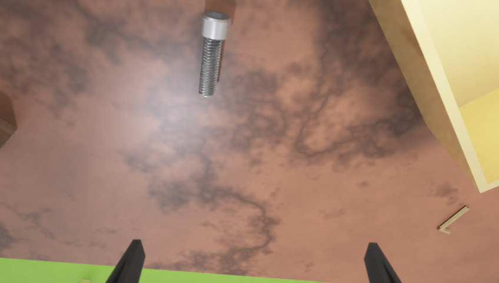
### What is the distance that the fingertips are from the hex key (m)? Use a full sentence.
The Euclidean distance from the gripper fingertips to the hex key is 0.277 m.

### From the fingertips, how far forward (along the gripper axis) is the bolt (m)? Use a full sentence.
Only counting the approach direction, the bolt is forward of the fingertip plane by 0.122 m.

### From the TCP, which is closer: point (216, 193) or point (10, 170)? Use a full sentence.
In the comparison of point (216, 193) and point (10, 170), the gripper's nearest is point (216, 193).

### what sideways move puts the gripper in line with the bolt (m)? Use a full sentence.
Centering the tool tip on the bolt calls for a sideways translation of 0.027 m to the left.

